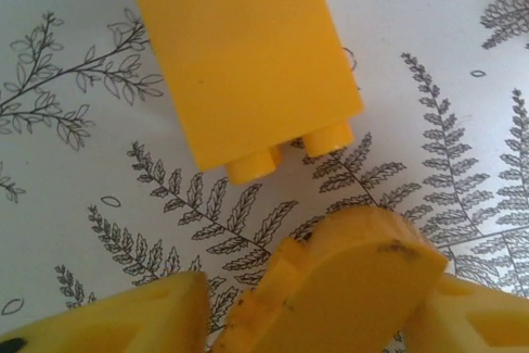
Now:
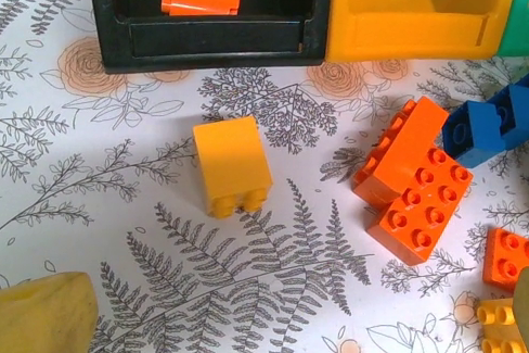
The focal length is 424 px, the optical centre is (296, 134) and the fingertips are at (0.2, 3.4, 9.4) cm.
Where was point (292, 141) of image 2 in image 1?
out of view
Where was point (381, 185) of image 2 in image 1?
out of view
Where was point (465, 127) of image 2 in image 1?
out of view
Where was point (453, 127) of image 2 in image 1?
out of view
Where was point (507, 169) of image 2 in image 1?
out of view
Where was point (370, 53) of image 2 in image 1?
out of view
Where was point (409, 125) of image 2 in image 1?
out of view
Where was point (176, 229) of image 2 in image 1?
[176, 194]
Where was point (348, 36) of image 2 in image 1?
out of view
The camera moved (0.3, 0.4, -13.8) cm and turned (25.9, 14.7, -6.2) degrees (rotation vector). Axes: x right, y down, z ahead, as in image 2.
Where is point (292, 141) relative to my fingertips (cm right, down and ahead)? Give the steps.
Same point in image 1: out of view, so can't triangulate
Estimated depth ≈ 25.2 cm
Right of the camera = (x − centre x) × depth ÷ focal length = (292 − 296) × 25.2 ÷ 424 = -0.2 cm
Down from the camera = (y − centre y) × depth ÷ focal length = (141 − 134) × 25.2 ÷ 424 = 0.4 cm
From the fingertips = (right, down, depth) − fingertips = (-0.2, 0.4, 25.2) − (0.2, 3.4, 9.4) = (-0.4, -3.0, 15.8) cm
Between the fingers? no
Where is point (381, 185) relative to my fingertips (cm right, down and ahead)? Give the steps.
Same point in image 1: out of view, so can't triangulate
Estimated depth ≈ 22.4 cm
Right of the camera = (x − centre x) × depth ÷ focal length = (381 − 296) × 22.4 ÷ 424 = 4.5 cm
Down from the camera = (y − centre y) × depth ÷ focal length = (185 − 134) × 22.4 ÷ 424 = 2.7 cm
From the fingertips = (right, down, depth) − fingertips = (4.5, 2.7, 22.4) − (0.2, 3.4, 9.4) = (4.3, -0.7, 13.0) cm
Between the fingers? no
